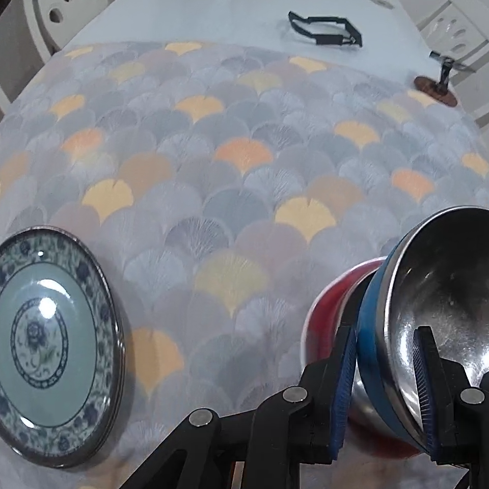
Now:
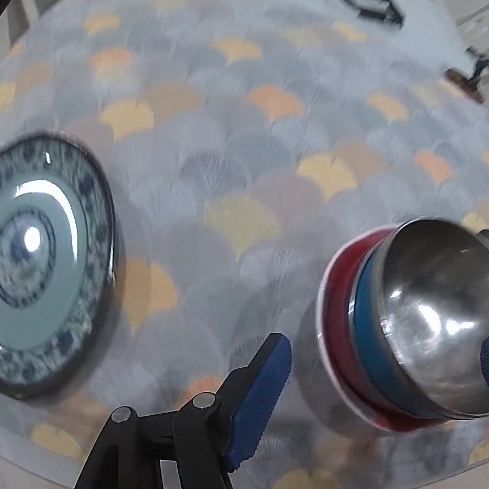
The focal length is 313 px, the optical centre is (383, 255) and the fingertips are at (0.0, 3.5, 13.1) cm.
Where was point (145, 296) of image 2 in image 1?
[154, 364]
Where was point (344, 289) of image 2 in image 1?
[329, 330]
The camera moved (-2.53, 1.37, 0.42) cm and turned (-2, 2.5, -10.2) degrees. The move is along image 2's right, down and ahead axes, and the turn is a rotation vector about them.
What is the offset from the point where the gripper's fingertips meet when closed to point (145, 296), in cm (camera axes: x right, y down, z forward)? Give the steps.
Match in image 1: (154, 364)
Lens distortion: too large to triangulate
Estimated depth ≈ 15.7 cm
Right of the camera ≈ -15.2 cm
Down from the camera ≈ 2.6 cm
Offset = (right, down, depth) − fingertips = (-15.2, 2.6, 15.7) − (0.0, 3.5, 13.1) = (-15.2, -0.9, 2.6) cm
Would closing now pinch that exact spot? no
